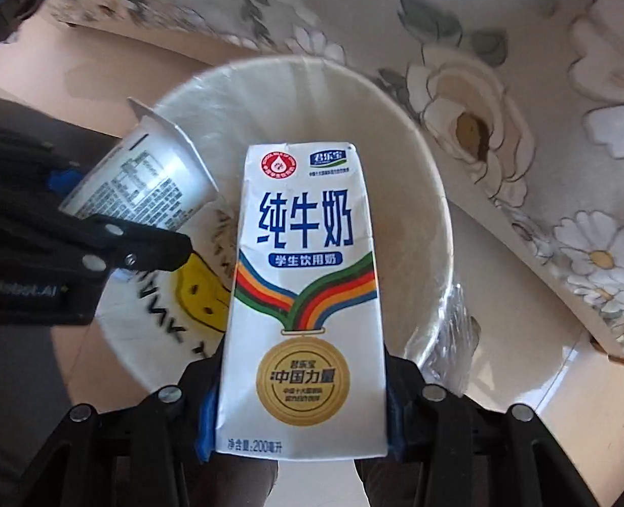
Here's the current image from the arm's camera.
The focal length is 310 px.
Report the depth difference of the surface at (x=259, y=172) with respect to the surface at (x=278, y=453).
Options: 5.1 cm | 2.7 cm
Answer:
5.1 cm
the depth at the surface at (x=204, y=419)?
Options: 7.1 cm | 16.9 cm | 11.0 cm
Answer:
7.1 cm
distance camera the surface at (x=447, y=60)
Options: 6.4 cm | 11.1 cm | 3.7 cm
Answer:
11.1 cm
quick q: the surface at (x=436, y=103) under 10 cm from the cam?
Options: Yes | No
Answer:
No
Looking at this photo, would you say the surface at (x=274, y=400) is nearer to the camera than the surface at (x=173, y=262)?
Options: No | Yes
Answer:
Yes
